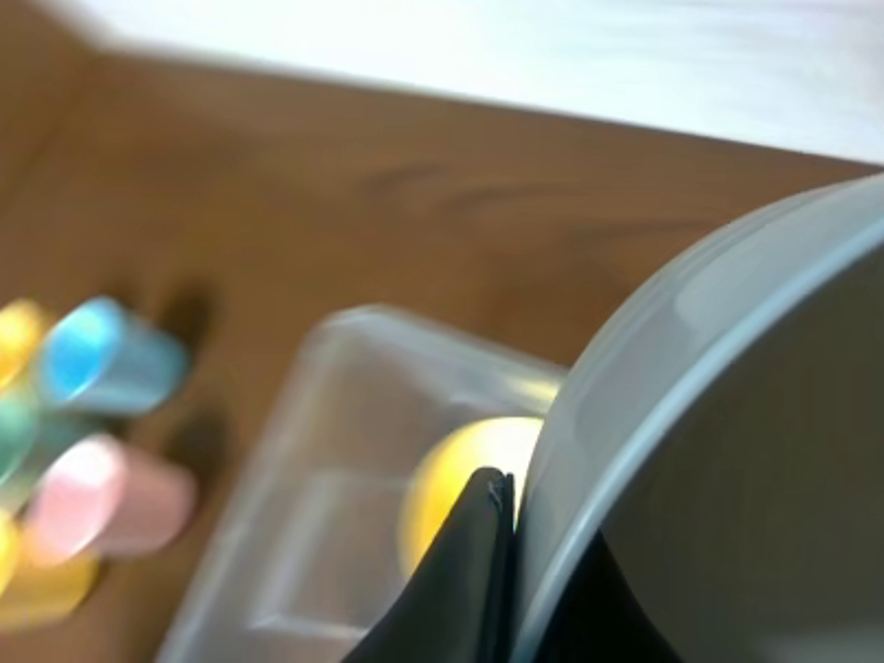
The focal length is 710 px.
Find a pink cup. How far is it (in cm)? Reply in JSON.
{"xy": [112, 501], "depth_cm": 49.6}
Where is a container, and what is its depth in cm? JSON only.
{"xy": [395, 380], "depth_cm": 42.4}
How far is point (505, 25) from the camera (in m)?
0.477
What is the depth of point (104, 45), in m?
0.883
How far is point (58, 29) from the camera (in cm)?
83.8
